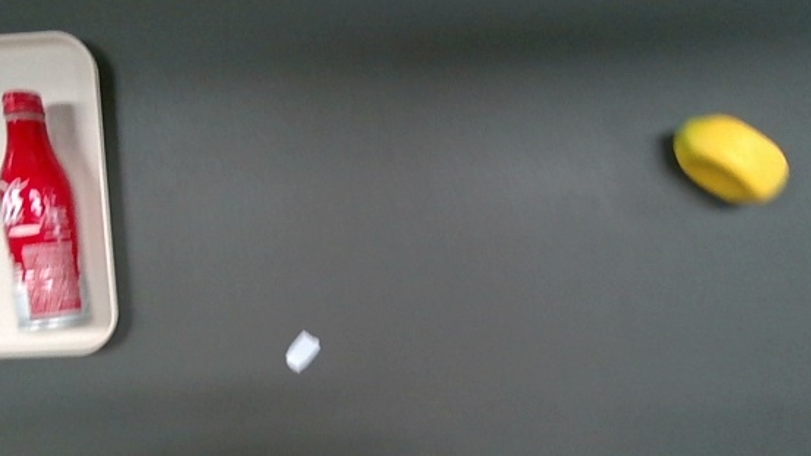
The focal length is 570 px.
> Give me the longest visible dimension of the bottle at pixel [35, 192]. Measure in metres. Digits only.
0.188
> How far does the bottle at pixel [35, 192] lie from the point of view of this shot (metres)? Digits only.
0.439
